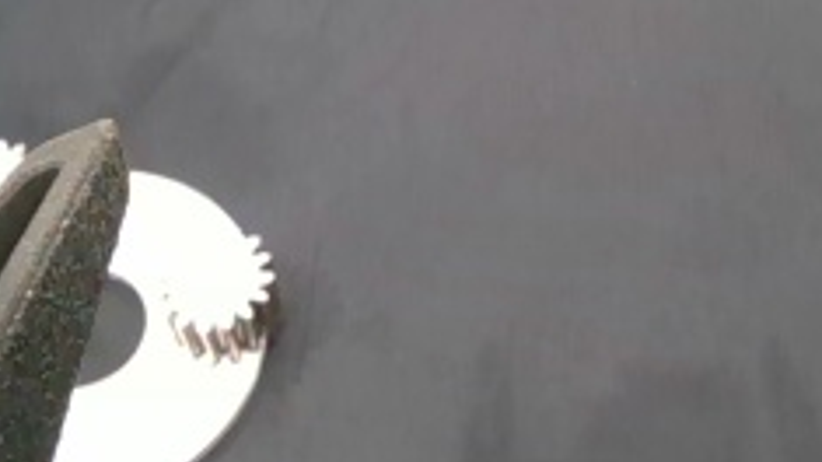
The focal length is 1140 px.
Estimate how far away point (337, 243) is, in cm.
45.7
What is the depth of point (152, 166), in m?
0.476
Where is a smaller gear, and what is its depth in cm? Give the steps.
Location: (218, 299)
Edges: (171, 331), (274, 279)
Apparent size = √((274 - 171)² + (331 - 279)²) = 115 px
Actual size ≈ 4.2 cm
Distance from the camera = focal length · actual size / apparent size = 1140 · 4.2 / 115 = 41.6 cm
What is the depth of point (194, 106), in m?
0.493
